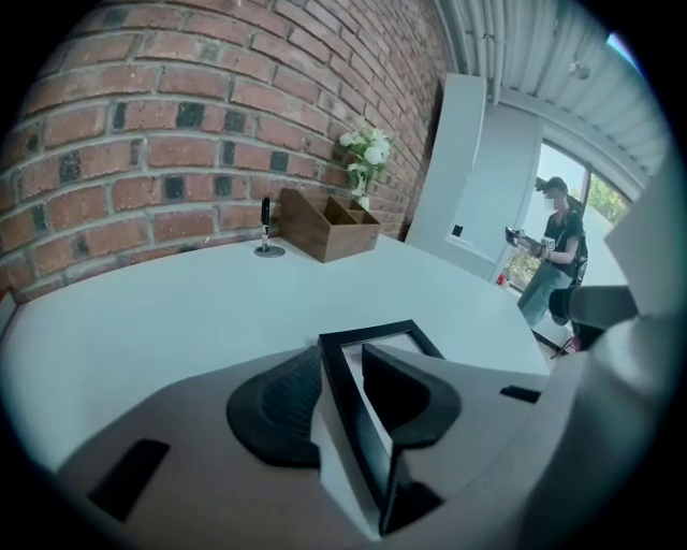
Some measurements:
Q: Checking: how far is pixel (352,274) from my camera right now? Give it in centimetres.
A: 27.9cm
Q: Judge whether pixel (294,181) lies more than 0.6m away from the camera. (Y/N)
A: N
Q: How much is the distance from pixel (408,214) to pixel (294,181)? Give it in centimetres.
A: 98.3cm
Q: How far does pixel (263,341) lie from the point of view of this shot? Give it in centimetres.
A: 13.3cm
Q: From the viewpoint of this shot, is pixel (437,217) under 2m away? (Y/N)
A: Y
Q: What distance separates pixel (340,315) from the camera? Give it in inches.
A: 7.3in
